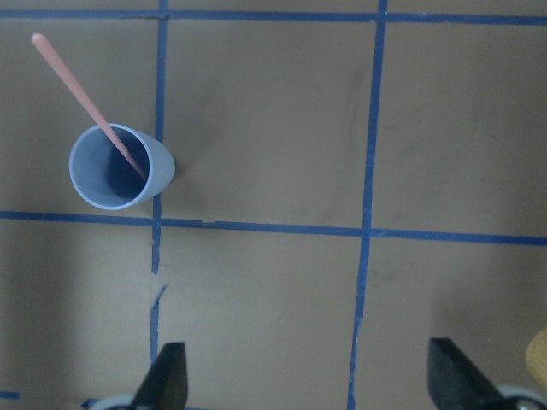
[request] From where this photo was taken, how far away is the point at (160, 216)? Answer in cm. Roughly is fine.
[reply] 47 cm.
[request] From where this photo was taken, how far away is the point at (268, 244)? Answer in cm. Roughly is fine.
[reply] 46 cm.
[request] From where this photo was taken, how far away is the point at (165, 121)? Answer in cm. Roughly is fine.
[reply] 46 cm.
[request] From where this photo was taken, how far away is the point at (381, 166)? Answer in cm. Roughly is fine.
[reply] 45 cm.
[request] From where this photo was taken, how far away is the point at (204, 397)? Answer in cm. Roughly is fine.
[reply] 49 cm.
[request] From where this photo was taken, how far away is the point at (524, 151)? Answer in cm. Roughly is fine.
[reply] 43 cm.
